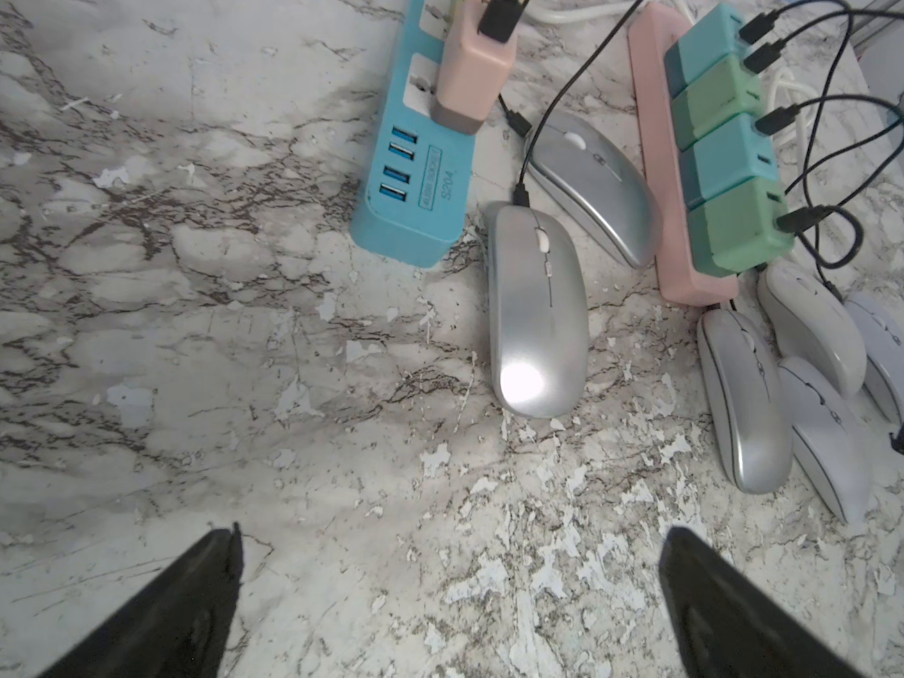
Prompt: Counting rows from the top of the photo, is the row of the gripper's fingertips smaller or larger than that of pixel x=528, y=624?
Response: smaller

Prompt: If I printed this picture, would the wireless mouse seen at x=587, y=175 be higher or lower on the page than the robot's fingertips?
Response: higher

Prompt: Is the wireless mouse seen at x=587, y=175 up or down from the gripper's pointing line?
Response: up

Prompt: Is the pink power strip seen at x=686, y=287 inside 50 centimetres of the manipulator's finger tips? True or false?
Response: true

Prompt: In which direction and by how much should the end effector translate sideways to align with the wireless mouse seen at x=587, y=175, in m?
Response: right 0.089

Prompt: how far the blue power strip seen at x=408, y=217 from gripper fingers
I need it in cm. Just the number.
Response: 13.5

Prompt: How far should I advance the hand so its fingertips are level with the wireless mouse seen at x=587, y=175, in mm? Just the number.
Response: 206

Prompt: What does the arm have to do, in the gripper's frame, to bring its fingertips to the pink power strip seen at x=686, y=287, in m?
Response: right 0.157, then down 0.029, then forward 0.188

